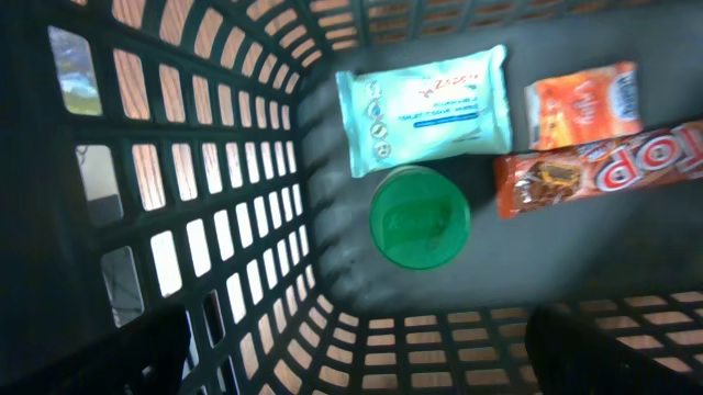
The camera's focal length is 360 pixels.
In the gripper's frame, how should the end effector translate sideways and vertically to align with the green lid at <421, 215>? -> Right 4.4 cm, down 4.0 cm.
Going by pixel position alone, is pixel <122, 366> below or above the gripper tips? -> Below.
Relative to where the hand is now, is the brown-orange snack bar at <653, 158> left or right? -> Right.
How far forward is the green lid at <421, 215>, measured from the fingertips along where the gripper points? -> Approximately 13.2 cm.
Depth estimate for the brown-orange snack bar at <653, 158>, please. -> Approximately 27.6 cm.
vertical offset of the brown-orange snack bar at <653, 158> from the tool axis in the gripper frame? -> Down 2.2 cm.
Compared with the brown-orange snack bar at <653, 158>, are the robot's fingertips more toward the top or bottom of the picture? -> Bottom.
